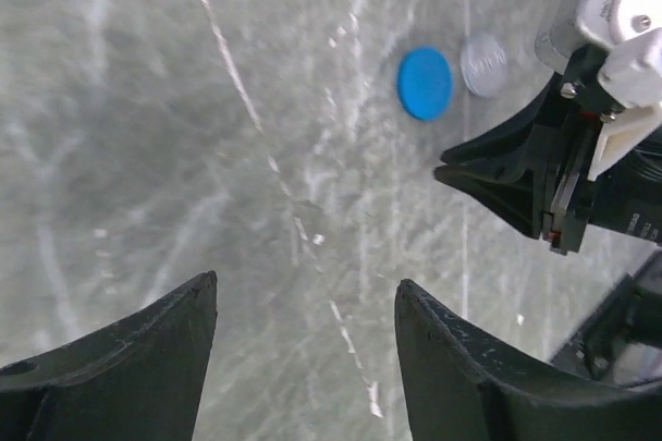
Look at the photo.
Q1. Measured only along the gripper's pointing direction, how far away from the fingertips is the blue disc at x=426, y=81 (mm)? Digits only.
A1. 211

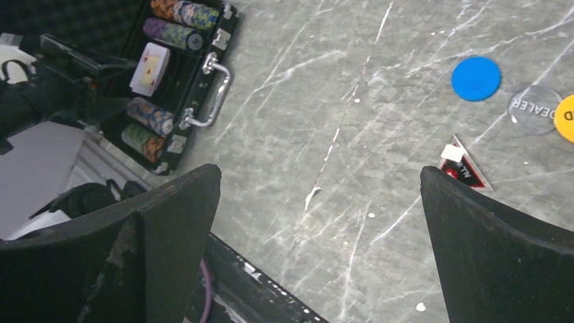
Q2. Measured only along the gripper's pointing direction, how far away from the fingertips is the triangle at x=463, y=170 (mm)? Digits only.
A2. 121

